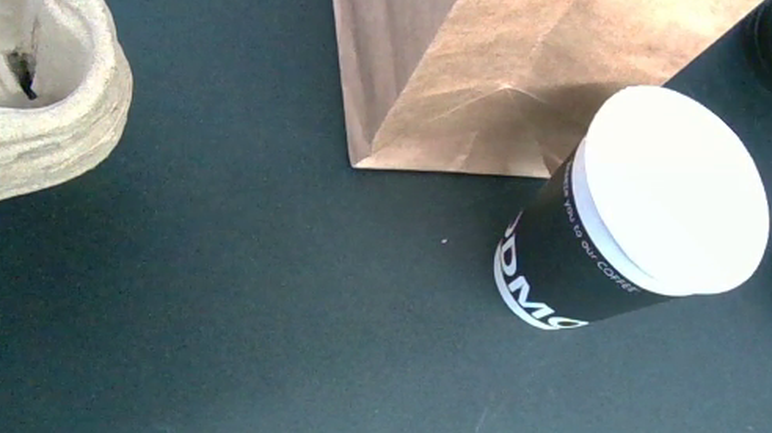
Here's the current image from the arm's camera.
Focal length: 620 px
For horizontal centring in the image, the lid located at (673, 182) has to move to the left.
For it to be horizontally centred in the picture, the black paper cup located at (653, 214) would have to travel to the left.
